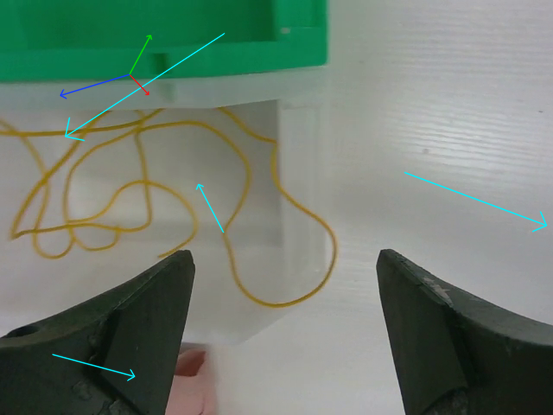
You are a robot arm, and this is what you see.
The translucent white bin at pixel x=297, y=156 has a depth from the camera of twenty-one centimetres.
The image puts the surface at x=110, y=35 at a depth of twenty centimetres.
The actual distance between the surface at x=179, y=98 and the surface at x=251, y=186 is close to ten centimetres.
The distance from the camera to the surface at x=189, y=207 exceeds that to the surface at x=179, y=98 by eleven centimetres.
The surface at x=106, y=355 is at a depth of eight centimetres.
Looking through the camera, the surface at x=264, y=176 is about twenty-two centimetres away.
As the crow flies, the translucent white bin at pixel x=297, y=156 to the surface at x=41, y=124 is fifteen centimetres.
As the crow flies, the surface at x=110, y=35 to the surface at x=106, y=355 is eighteen centimetres.
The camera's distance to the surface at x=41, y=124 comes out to twenty-three centimetres.
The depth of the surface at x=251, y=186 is twenty-three centimetres.
